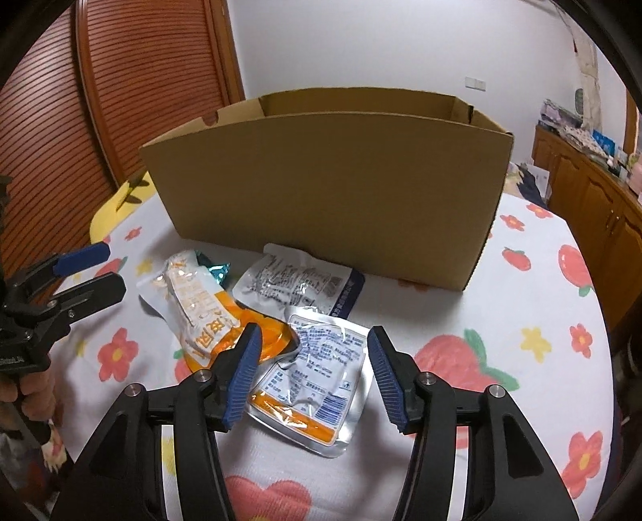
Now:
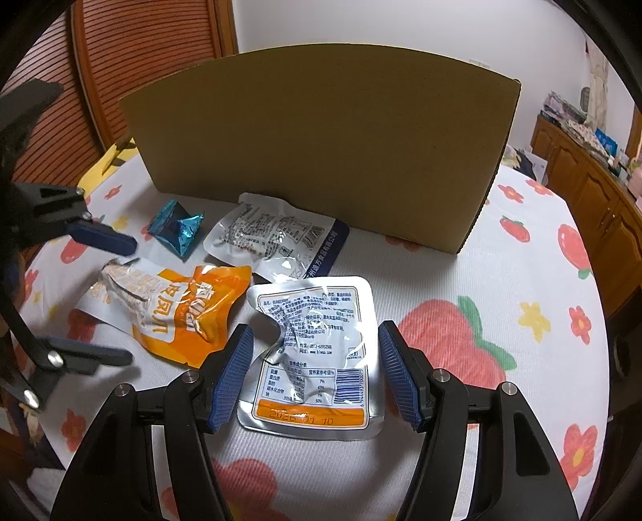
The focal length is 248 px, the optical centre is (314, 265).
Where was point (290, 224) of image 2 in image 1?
[312, 275]
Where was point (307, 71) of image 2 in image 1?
[322, 137]
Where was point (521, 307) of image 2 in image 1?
[523, 332]
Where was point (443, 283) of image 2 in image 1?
[451, 319]
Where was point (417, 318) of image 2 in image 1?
[428, 352]
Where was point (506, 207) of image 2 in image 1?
[508, 238]
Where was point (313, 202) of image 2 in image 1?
[331, 253]
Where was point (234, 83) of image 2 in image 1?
[255, 145]
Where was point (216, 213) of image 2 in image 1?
[242, 263]
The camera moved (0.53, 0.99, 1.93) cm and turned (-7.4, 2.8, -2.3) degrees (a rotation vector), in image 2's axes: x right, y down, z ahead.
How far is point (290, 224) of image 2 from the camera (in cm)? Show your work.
Match in image 1: (312, 275)
Lens distortion: small
With the camera's turn undone = (312, 275) rotated by (7.4, -2.8, 2.3) degrees = (300, 243)
Parallax in y = 243 - 224 = 19 px
Pixels from centre = 243 - 265 = -22 px
Depth = (focal length * move down - pixels from centre * move ahead) / parallax = (248 * 0.99 - (-22) * 1.93) / 19 = (245.52 - (-42.46)) / 19 = 287.98 / 19 = 15.2 cm
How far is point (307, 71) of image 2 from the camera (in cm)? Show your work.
Match in image 1: (322, 137)
Lens distortion: too large to triangulate
Estimated depth ~ 9.4 cm
